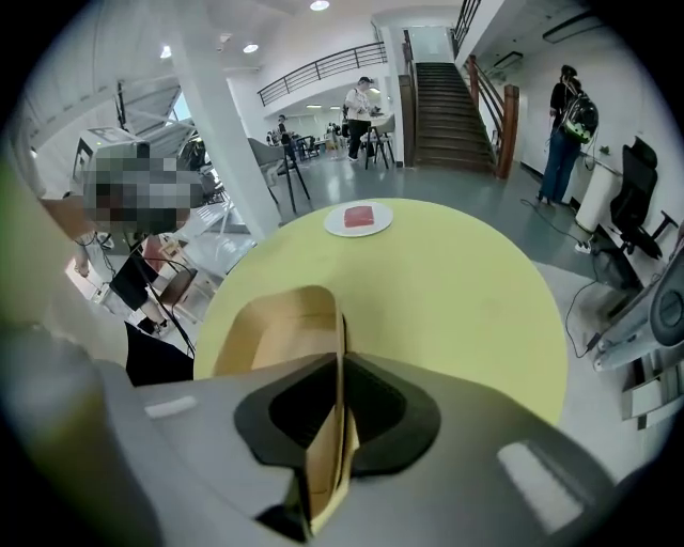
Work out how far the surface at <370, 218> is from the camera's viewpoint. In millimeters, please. 313 mm
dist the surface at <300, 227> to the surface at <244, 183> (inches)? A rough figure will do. 42 in
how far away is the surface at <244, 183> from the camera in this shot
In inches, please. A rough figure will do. 40 in
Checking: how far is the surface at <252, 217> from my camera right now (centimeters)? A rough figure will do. 119 cm
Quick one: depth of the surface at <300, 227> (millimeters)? 382 mm
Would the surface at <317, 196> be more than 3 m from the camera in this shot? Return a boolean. False
